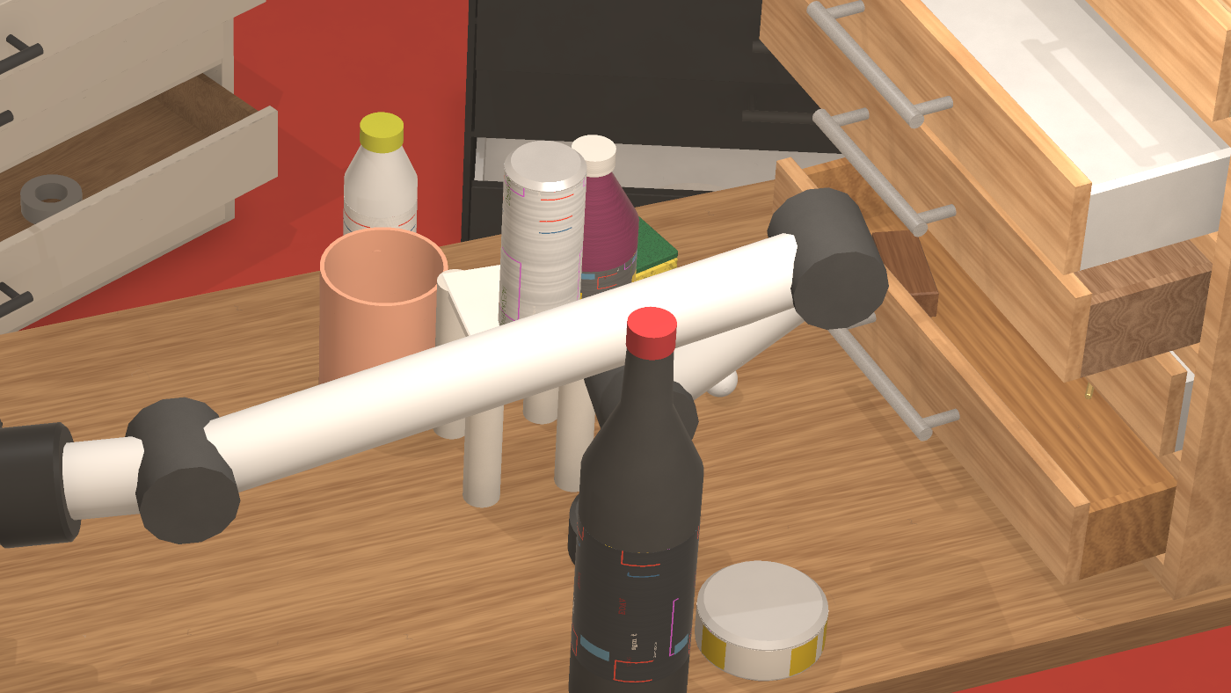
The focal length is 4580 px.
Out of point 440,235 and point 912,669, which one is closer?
point 912,669

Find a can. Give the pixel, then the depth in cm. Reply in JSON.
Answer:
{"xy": [541, 229], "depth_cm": 293.0}

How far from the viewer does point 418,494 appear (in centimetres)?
307.1

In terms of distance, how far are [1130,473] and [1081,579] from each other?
0.373 feet

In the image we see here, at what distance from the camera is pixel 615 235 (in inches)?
120.84

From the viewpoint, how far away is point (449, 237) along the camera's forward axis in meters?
4.617

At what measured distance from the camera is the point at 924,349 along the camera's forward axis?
3099 millimetres

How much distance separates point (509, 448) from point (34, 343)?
1.130ft

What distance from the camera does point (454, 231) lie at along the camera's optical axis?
462.5 centimetres

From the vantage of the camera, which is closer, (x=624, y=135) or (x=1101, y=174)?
(x=1101, y=174)

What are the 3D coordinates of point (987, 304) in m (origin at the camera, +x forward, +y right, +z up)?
(3.228, 0.262, 0.029)

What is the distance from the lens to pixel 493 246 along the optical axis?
10.778 ft

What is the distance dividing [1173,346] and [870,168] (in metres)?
0.232

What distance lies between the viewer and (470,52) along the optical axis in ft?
14.626

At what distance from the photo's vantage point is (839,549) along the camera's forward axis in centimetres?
304.8

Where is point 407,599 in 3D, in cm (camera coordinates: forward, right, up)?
(298.9, -13.6, -16.5)

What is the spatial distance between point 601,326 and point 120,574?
1.239ft

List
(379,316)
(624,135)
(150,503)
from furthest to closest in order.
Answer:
(624,135), (379,316), (150,503)
